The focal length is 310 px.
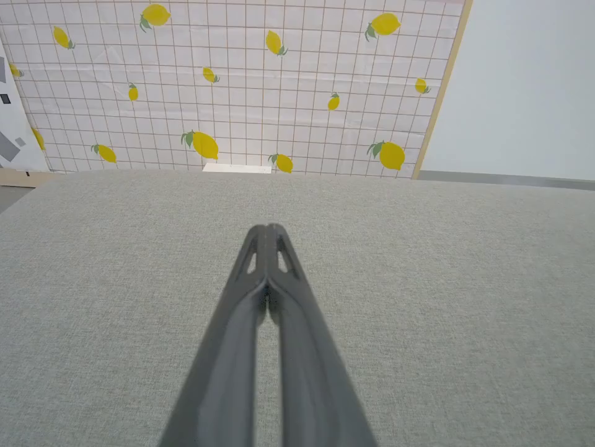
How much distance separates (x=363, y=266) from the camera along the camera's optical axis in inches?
11.75

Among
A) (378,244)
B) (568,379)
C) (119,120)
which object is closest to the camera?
(568,379)

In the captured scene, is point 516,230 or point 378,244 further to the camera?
point 516,230

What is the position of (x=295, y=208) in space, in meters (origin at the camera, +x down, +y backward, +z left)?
(-0.019, -0.372, 0.004)

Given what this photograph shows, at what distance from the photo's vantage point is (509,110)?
3.595ft

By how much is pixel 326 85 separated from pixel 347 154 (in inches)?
8.87

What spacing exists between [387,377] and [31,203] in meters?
0.456

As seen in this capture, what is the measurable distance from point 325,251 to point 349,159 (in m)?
0.724

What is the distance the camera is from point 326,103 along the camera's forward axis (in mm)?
877

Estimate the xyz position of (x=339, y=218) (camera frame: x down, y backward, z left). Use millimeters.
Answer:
(-7, -364, -49)

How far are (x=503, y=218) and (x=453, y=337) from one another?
0.748 ft

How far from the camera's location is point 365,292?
0.272m

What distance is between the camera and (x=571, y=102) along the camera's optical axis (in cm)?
109.0

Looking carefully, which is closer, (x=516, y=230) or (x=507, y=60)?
(x=516, y=230)

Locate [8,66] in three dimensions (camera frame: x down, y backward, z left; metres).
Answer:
(-0.463, -0.737, 0.846)

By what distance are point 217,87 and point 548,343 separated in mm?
861

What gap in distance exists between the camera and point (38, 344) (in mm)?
201

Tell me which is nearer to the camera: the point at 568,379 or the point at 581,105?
the point at 568,379

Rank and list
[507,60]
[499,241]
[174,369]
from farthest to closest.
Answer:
[507,60]
[499,241]
[174,369]

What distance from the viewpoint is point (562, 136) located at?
1161 millimetres

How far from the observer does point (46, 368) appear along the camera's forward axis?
0.622ft

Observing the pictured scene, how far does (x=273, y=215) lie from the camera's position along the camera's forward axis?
0.355 m

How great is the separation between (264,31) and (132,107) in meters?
0.450
